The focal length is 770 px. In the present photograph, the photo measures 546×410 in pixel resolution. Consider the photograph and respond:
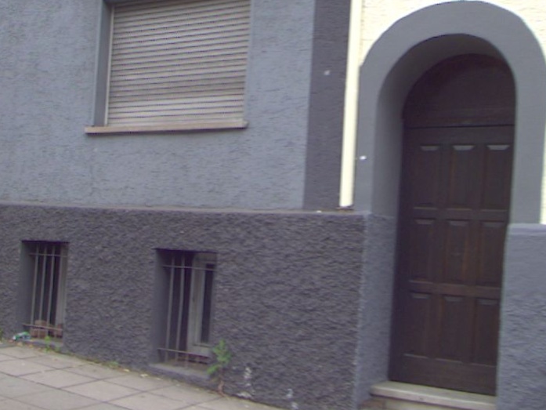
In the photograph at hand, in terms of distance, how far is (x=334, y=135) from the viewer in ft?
21.2

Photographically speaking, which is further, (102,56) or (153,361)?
(102,56)

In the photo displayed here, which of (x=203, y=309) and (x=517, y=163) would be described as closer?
(x=517, y=163)

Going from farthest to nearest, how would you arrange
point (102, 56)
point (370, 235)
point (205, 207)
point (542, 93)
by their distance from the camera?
point (102, 56) → point (205, 207) → point (370, 235) → point (542, 93)

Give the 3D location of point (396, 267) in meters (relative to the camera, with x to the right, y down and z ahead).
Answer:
(1.06, 0.52, 6.71)

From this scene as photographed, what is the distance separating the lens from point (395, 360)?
657 cm

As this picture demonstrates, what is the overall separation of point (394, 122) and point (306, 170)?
2.76 ft

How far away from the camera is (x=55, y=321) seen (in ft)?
27.8

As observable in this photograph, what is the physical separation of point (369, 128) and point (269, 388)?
7.23 feet

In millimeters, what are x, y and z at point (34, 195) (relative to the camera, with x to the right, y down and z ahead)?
(-2521, -92, 8089)

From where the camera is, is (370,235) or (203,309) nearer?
(370,235)

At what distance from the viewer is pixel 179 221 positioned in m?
7.01

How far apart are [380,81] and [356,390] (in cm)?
237

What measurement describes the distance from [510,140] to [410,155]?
0.83 m

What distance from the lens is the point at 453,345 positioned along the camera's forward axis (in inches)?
251

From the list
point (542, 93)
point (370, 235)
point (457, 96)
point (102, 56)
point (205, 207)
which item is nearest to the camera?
point (542, 93)

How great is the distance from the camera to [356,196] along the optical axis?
20.8 feet

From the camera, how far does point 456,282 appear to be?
6.43 m

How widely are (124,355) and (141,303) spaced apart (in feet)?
1.70

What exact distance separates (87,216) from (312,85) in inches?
102

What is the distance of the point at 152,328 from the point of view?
7.10 meters

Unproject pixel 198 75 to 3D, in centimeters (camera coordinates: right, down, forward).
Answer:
(-71, -117, 737)

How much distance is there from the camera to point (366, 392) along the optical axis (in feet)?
20.3
